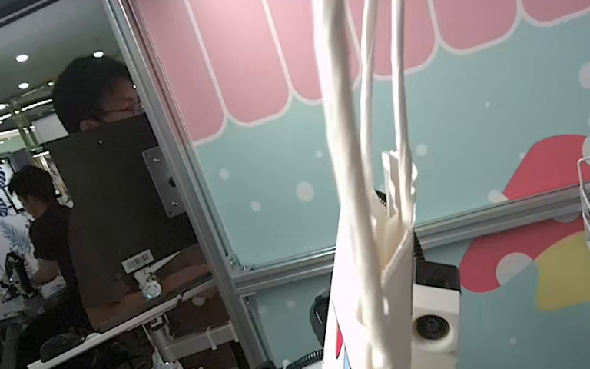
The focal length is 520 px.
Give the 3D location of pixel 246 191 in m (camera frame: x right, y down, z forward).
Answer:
(-0.066, 0.016, 0.809)

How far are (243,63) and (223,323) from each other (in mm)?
459

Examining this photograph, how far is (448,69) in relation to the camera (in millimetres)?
687

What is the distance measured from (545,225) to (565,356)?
7.91 inches

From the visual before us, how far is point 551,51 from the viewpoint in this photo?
2.111 ft

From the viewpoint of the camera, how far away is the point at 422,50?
69.3 cm

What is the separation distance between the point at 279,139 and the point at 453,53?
0.869 feet

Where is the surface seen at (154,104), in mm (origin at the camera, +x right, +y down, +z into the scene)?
(-189, -97, 799)

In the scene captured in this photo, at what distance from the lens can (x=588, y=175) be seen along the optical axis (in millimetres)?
652

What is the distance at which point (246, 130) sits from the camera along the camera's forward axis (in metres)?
0.789

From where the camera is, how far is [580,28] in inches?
24.74

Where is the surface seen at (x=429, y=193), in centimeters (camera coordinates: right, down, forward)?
(19.5, 1.4, 72.5)

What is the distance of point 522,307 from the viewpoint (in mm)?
716

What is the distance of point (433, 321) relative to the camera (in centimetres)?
28.7

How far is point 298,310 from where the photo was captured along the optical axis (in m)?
0.826
